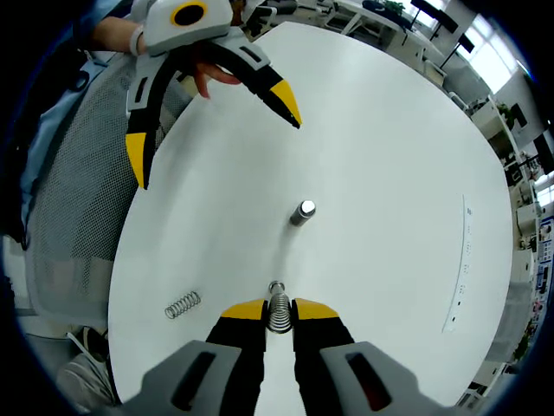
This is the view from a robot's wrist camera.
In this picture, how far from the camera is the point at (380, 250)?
around 212 mm
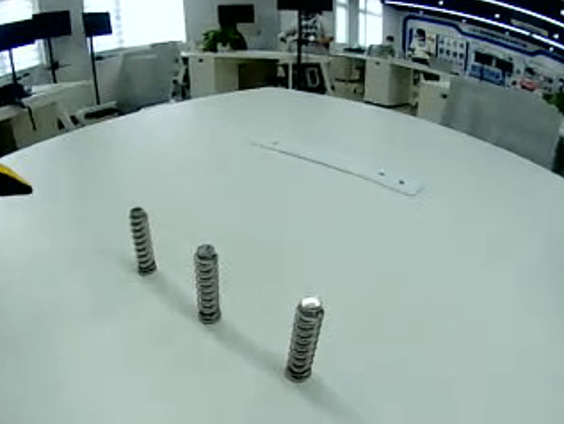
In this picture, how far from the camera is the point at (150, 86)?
around 2549 mm
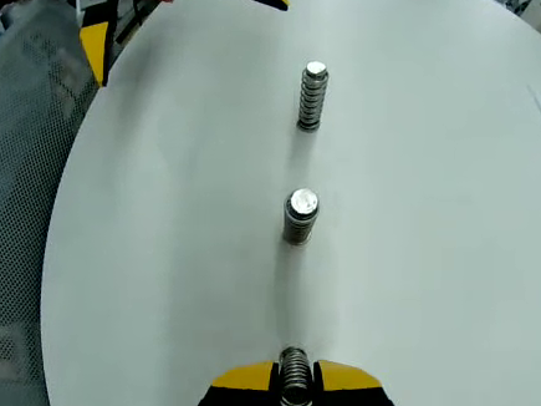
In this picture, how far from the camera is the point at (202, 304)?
around 154 mm
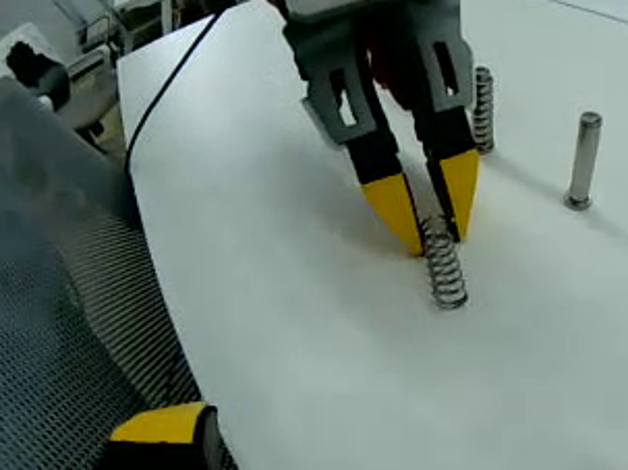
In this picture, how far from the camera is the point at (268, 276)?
around 247 mm
